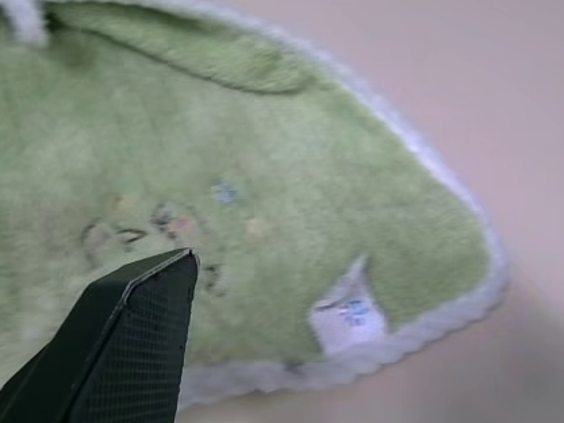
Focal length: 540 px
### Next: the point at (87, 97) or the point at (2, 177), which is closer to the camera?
The point at (2, 177)

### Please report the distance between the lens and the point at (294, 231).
18.5 centimetres

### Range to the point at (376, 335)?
16.1 centimetres

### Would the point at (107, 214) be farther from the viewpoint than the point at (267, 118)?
No

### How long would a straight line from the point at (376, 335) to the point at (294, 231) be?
4.6 centimetres

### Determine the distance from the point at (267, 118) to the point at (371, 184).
5.3 centimetres

